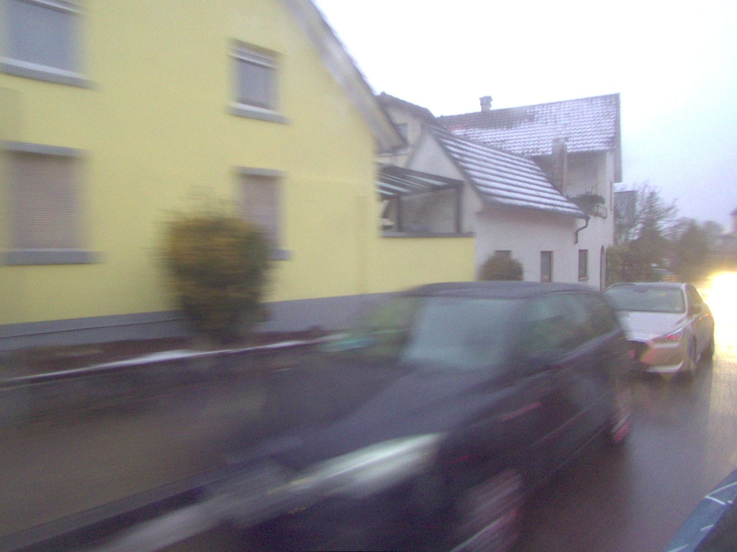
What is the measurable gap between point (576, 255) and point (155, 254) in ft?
48.2

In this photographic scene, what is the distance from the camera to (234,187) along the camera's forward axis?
28.1 ft

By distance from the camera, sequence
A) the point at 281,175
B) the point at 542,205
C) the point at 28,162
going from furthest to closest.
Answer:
the point at 542,205
the point at 281,175
the point at 28,162

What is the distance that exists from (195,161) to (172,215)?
42.6 inches

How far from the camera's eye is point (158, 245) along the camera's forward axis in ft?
23.9

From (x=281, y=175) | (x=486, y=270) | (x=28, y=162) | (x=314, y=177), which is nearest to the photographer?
(x=28, y=162)

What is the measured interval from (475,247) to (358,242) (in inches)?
135

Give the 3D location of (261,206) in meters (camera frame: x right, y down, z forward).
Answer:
(-2.09, -1.31, 8.88)

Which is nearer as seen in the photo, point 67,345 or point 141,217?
point 67,345

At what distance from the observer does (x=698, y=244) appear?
67.6 m

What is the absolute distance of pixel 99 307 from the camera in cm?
718

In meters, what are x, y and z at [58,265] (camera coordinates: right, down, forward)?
(-4.71, -0.15, 6.80)

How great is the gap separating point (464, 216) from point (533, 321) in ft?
28.5

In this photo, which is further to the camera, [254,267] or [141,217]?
[141,217]

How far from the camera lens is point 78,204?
22.7 feet

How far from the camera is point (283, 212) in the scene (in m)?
9.18

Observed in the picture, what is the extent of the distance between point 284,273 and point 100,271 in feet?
11.0

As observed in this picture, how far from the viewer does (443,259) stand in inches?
460

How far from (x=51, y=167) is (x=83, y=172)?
1.35 feet

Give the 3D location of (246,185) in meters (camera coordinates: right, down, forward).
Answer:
(-2.34, -1.68, 8.67)

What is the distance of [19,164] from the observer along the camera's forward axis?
6.44 m

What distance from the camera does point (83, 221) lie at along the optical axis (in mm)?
6962

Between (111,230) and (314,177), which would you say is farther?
(314,177)
